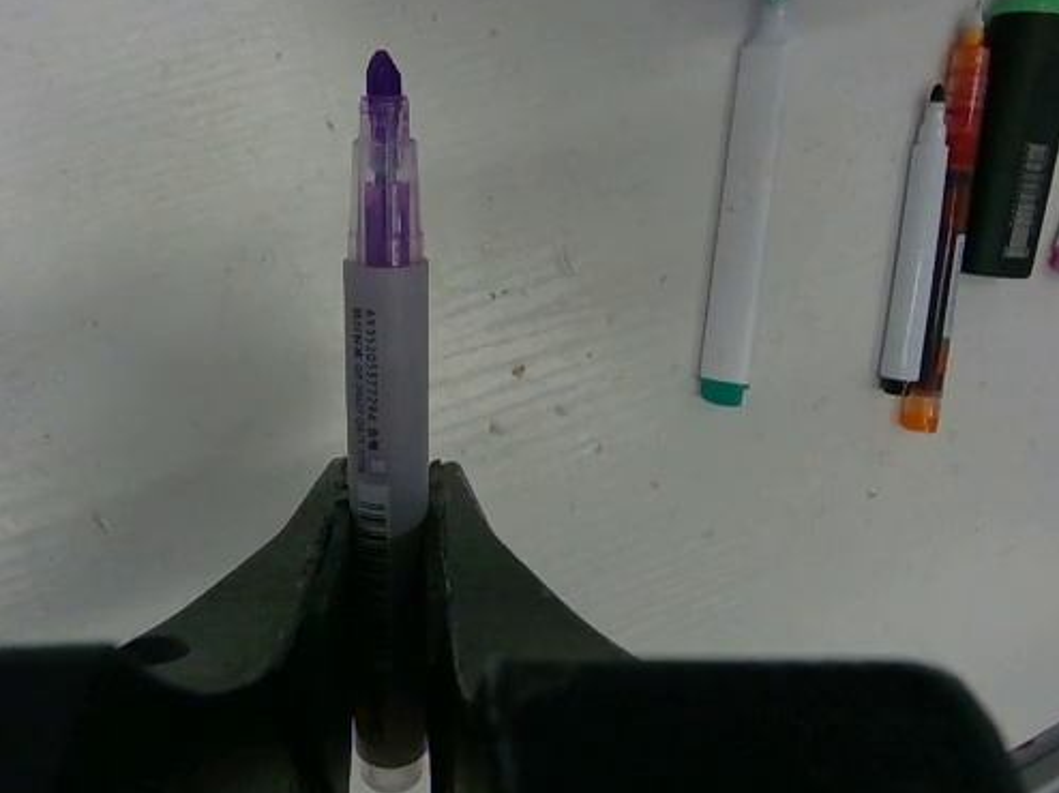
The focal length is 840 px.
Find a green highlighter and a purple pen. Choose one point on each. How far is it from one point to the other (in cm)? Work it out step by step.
Green highlighter: pixel (1036, 24), depth ≈ 22.7 cm
Purple pen: pixel (384, 266), depth ≈ 10.1 cm
Offset in the image plane ≈ 18.5 cm
Depth offset = 22.7 - 10.1 = 12.6 cm
Distance = √(offset in the image plane² + depth offset²) = √(18.5² + 12.6²) = 22.4 cm
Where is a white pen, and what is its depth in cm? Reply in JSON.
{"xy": [759, 84], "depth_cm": 21.3}
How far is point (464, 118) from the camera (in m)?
0.195
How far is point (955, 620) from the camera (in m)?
0.268
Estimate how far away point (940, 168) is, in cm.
23.2
